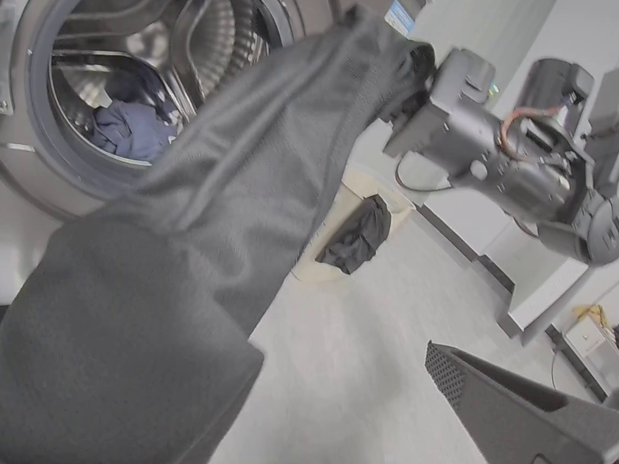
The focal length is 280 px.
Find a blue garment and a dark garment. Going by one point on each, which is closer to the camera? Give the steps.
Blue garment: at (128, 129), depth: about 42.8 cm
Dark garment: at (355, 242), depth: about 71.5 cm
Comparison: 42.8 < 71.5
Closer: blue garment
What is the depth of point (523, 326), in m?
1.27
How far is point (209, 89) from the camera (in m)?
0.61
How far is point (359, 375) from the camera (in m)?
0.68
